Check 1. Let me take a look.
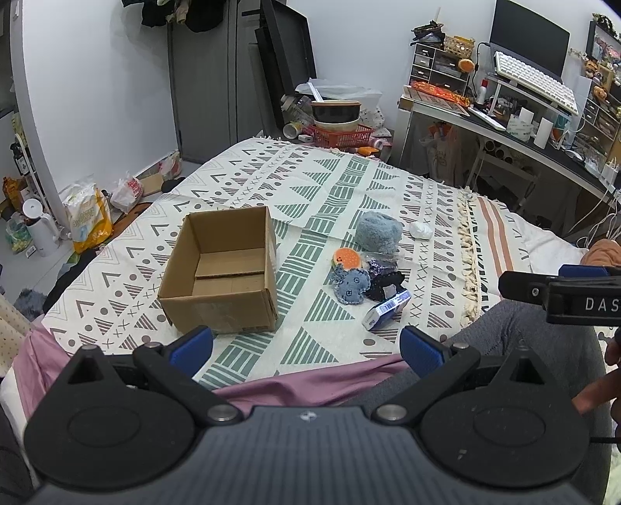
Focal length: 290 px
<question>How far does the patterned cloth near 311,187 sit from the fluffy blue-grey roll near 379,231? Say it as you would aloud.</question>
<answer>eleven inches</answer>
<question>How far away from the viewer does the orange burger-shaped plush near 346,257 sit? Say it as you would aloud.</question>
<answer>nineteen inches</answer>
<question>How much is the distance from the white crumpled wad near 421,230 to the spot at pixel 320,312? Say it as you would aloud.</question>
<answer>eleven inches</answer>
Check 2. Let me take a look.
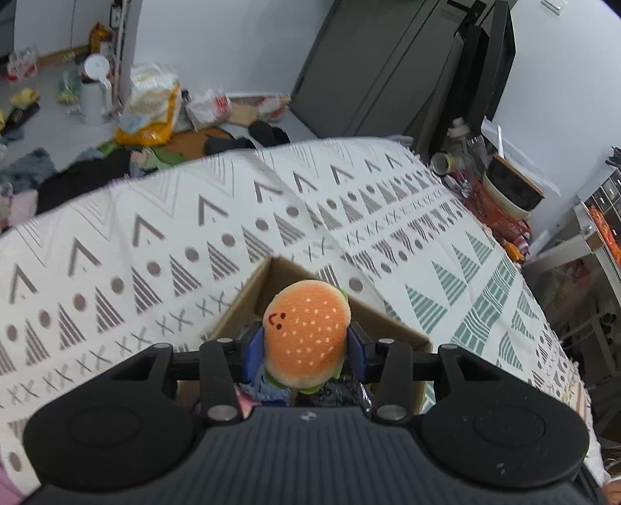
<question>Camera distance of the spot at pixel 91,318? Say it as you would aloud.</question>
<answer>eight inches</answer>
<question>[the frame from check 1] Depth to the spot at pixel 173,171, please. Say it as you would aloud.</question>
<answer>sixty-one inches</answer>
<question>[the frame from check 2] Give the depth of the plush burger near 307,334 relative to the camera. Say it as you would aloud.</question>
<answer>five inches</answer>
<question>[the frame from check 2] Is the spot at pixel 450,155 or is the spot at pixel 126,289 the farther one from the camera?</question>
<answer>the spot at pixel 450,155</answer>
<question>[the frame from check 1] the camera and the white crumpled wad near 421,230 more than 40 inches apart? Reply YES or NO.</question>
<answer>NO</answer>
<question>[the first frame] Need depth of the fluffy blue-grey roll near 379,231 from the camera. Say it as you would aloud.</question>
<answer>nineteen inches</answer>
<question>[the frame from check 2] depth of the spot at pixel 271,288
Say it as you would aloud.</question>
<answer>ten inches</answer>
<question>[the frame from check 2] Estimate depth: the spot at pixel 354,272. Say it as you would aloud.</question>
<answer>thirteen inches</answer>
